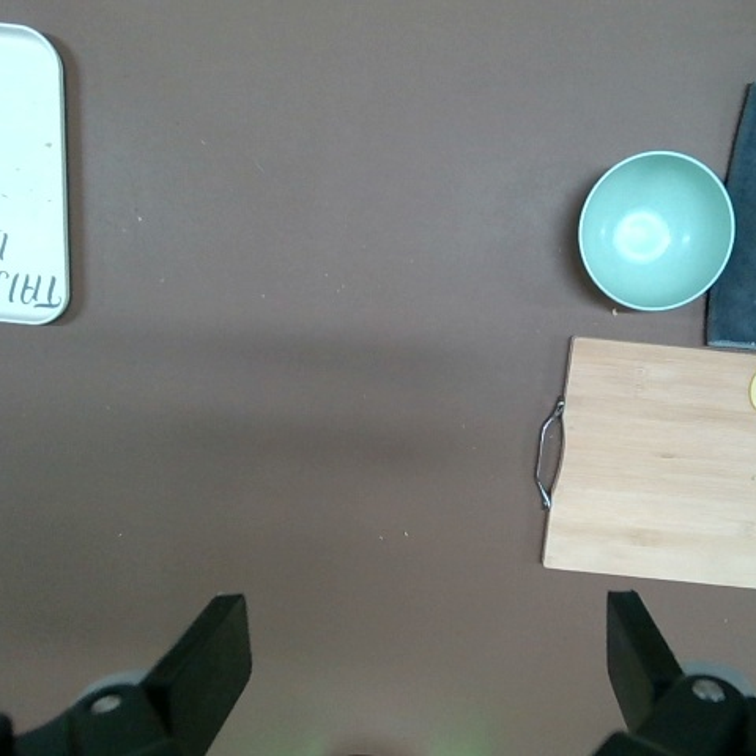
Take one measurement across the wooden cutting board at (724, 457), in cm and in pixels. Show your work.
Physical size ~ 23.5 cm
Opposite edges: (712, 582), (735, 354)
Size in pixels = sqrt((735 - 712)**2 + (582 - 354)**2) = 229 px
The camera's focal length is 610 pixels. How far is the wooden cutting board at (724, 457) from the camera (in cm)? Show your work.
Distance from the camera = focal length * physical size / size in pixels = 610 * 23.5 / 229 = 62.6 cm
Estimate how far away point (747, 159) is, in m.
0.552
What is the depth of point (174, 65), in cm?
54.9
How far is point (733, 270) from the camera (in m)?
0.571
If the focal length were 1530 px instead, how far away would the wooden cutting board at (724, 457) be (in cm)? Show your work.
Distance from the camera = focal length * physical size / size in pixels = 1530 * 23.5 / 229 = 157.0 cm
